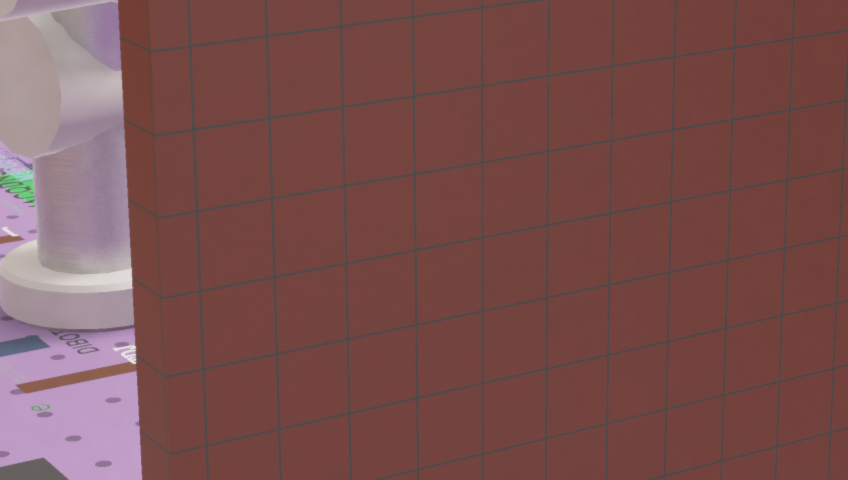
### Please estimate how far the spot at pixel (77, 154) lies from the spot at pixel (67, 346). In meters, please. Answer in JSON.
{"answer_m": 0.13}

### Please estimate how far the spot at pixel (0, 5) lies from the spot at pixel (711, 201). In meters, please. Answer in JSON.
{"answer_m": 0.81}

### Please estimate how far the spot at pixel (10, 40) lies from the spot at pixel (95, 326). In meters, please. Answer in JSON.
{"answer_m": 0.21}

